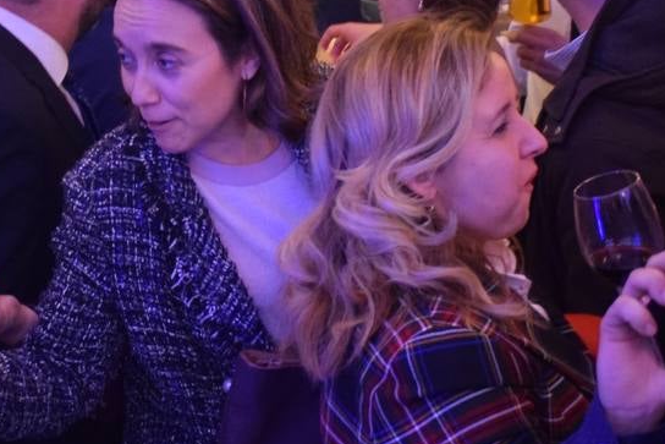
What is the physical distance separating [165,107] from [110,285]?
0.92 feet

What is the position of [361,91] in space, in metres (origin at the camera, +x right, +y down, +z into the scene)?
(0.04, -0.17, 1.94)

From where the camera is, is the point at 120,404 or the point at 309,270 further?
the point at 120,404

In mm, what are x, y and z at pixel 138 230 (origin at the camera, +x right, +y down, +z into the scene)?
(-285, 13, 2176)

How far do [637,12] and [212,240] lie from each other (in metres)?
1.05

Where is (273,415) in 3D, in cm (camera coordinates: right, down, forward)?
(-8, 27, 208)

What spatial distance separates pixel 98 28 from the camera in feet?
10.5

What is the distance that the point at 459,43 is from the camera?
1.94 metres

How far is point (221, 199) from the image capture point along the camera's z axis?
2.23m

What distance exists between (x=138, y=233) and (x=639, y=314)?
0.82 metres

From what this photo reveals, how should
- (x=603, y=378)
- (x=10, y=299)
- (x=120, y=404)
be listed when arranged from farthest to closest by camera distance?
1. (x=120, y=404)
2. (x=10, y=299)
3. (x=603, y=378)

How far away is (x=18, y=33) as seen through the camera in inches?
103

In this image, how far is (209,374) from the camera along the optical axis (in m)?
2.20

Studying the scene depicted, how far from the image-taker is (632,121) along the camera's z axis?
106 inches

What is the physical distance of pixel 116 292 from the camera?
87.0 inches

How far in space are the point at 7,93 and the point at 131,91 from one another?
355mm

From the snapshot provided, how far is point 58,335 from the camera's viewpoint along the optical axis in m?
2.20

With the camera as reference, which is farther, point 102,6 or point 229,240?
point 102,6

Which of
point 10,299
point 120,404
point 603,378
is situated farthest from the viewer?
point 120,404

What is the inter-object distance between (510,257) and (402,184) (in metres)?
0.25

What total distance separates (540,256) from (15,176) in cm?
97

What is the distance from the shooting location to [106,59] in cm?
304

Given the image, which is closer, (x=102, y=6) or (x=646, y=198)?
(x=646, y=198)
